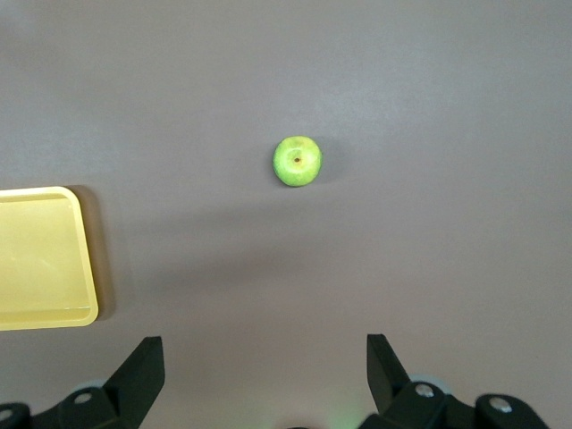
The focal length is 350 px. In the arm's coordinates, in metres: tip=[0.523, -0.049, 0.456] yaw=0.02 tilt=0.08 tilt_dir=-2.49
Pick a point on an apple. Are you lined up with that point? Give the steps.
Apple: at (297, 161)
Going straight down, the gripper lands at: (297, 207)
Error right in the image ≈ 0.003 m
Error up in the image ≈ 0.081 m
Image right, in the arm's axes = (cos(yaw), sin(yaw)) = (cos(0.02), sin(0.02)) = (1.000, 0.020)
Image up, in the arm's axes = (-sin(yaw), cos(yaw)) = (-0.020, 1.000)
Move = error right × image right + error up × image up = 0.003 × (1.000, 0.020) + 0.081 × (-0.020, 1.000) = (0.001, 0.081) m
Target = tip + move = (0.523, -0.049) + (0.001, 0.081) = (0.524, 0.032) m
Length of the move = √(0.001² + 0.081²) = 0.081 m
Lined up (within 0.02 m)? 0.081 ≥ 0.02, so no
